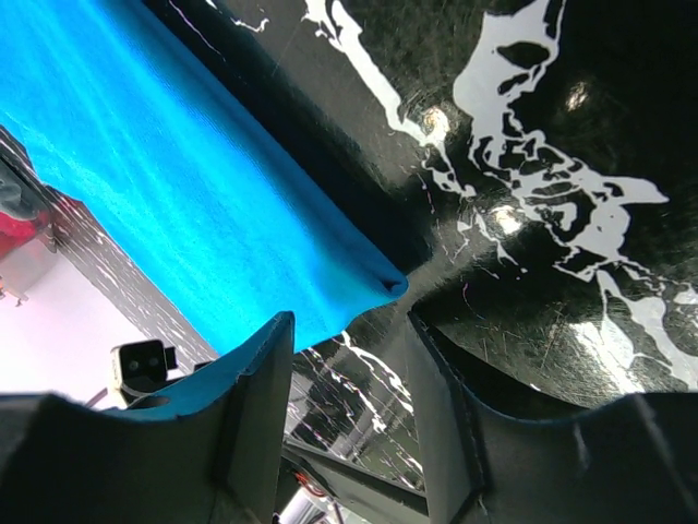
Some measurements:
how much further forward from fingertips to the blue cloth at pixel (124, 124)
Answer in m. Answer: 0.051
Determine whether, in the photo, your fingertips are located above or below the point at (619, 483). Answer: above
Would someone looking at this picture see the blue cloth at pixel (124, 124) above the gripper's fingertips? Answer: yes
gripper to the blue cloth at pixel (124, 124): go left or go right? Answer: left
